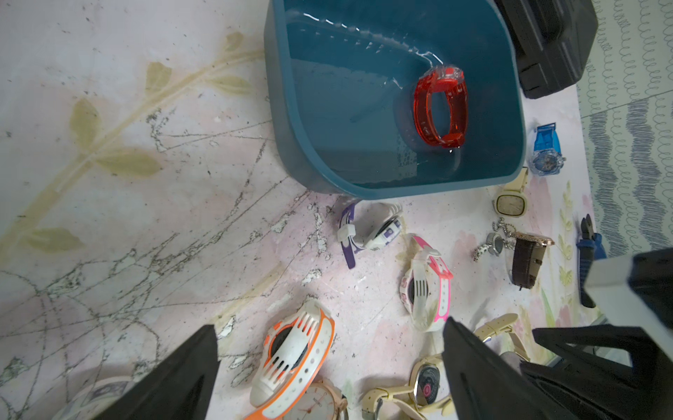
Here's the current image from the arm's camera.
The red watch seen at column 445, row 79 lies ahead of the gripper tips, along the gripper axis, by 20 centimetres.
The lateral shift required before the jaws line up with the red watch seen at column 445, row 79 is 11 centimetres to the right.
